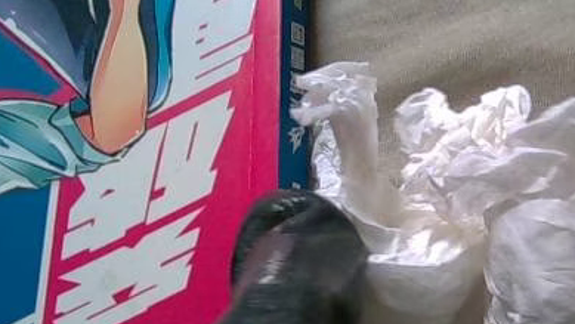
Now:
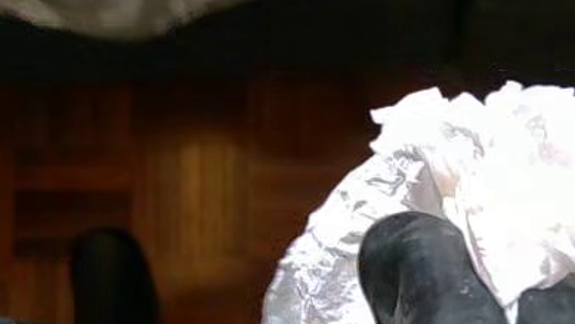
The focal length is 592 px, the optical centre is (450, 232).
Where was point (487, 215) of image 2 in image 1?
moved
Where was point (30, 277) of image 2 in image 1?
out of view
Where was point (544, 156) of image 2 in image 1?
moved
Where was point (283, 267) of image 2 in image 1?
moved
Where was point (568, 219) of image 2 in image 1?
moved
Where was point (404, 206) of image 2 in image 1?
moved
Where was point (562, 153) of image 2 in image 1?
moved
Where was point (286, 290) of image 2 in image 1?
moved
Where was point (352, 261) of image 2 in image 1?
moved
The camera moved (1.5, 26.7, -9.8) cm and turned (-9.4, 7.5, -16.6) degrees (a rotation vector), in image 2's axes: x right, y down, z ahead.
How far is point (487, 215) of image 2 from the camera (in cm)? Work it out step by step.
Same point in image 1: it moved, so can't triangulate
Depth ≈ 9.3 cm
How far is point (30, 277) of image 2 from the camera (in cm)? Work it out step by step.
Same point in image 1: out of view, so can't triangulate
Depth ≈ 65.4 cm
